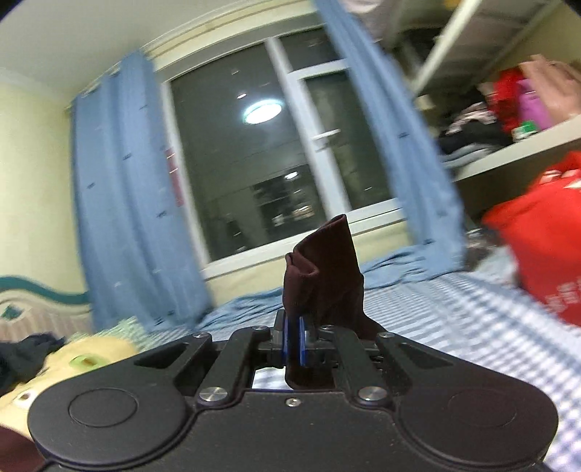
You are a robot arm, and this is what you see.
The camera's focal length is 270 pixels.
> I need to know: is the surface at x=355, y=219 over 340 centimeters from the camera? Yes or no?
no
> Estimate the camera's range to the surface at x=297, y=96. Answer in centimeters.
142.6 centimeters
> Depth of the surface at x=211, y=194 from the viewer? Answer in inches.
61.7 inches
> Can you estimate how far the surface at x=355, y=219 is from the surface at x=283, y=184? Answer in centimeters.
45.4 centimeters
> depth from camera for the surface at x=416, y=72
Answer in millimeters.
1125 millimeters
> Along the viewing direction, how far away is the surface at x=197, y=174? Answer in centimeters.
157.2 centimeters
